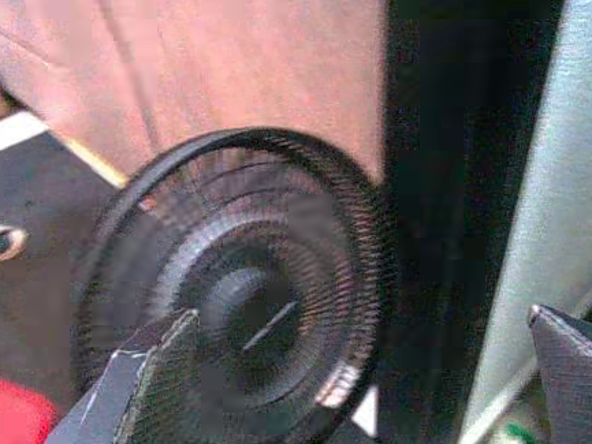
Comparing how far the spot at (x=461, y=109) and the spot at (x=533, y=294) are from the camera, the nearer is the spot at (x=461, y=109).
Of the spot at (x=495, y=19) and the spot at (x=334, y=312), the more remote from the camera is the spot at (x=334, y=312).
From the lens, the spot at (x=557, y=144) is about 48 cm away.
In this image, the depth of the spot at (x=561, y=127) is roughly 47 cm.
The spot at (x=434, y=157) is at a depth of 49 cm.
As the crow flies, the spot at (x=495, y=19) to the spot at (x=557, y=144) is 14 cm.
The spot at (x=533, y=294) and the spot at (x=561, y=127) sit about 25 cm from each other.
